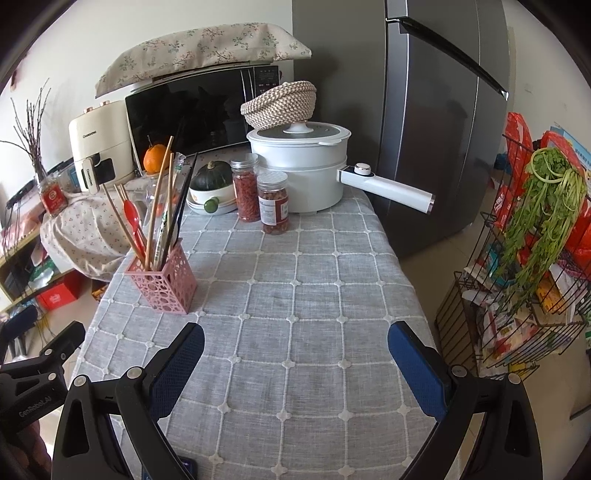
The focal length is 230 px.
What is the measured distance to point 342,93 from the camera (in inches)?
21.81

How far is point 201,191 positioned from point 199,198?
0.95 inches

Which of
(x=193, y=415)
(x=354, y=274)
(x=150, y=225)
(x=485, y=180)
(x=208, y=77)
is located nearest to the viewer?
(x=193, y=415)

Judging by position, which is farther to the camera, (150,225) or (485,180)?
(485,180)

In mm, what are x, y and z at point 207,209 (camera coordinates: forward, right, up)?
(447, -190, 107)

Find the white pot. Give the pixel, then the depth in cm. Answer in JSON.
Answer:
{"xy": [299, 174], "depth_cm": 43.1}

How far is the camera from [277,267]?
1.310 ft

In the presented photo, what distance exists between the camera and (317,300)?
34.6 centimetres

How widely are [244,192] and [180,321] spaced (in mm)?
283

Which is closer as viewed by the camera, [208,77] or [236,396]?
[236,396]

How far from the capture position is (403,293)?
1.132 ft

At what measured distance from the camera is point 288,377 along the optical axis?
0.256 metres

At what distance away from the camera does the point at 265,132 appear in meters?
0.454

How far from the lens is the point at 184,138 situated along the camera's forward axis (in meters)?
0.524

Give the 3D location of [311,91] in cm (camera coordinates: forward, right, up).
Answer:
(39.7, 3.2, 36.9)

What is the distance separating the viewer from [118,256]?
0.605m

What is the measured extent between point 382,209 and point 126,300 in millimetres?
669

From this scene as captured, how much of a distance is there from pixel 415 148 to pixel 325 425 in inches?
24.29
